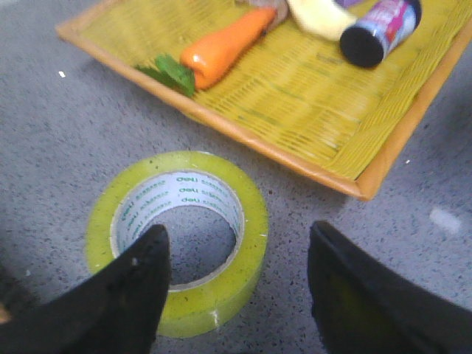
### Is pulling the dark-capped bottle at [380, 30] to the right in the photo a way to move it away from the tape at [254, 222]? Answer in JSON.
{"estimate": "yes"}

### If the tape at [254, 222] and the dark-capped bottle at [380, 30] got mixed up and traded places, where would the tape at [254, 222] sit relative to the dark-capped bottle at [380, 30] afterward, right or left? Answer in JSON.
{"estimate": "right"}

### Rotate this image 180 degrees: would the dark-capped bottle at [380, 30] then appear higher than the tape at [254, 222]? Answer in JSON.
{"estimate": "no"}

